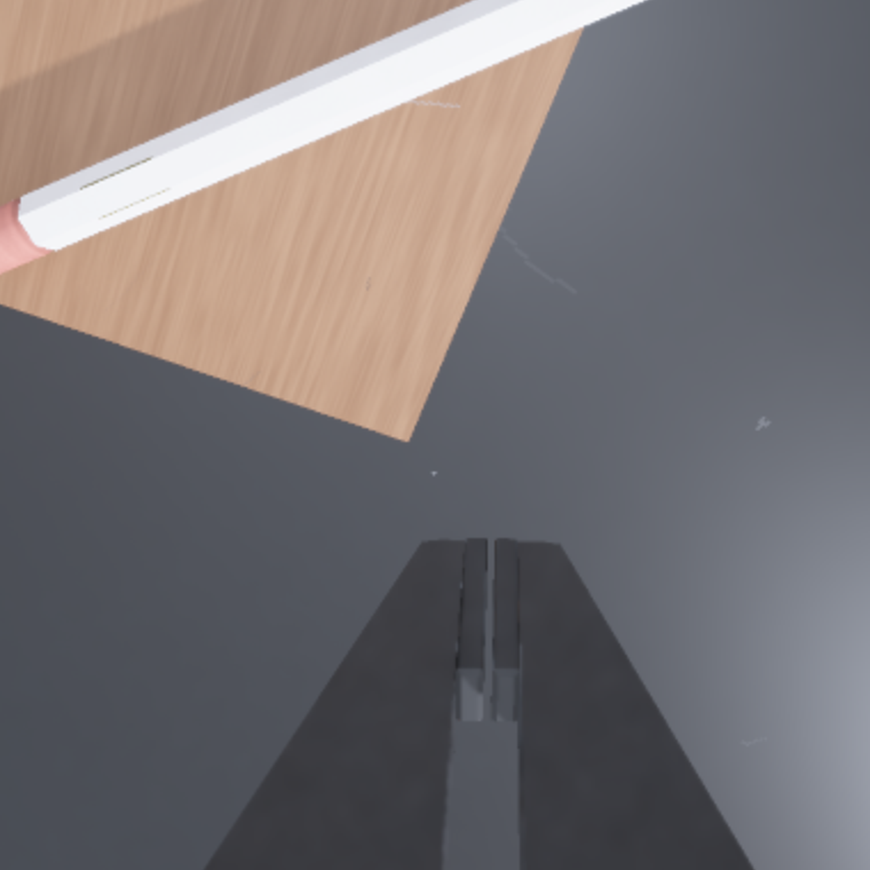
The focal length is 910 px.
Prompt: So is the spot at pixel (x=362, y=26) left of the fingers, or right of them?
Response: left

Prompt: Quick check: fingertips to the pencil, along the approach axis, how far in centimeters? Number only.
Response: 6.5

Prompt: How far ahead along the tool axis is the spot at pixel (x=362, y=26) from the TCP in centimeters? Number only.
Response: 7.4

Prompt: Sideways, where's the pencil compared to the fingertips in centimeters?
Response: left 2.1

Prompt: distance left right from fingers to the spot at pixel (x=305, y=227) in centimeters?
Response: left 3.4

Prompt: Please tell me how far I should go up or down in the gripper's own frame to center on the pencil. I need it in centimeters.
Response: up 4.3

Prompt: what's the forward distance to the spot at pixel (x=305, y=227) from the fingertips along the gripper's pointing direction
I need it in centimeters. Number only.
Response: 7.5

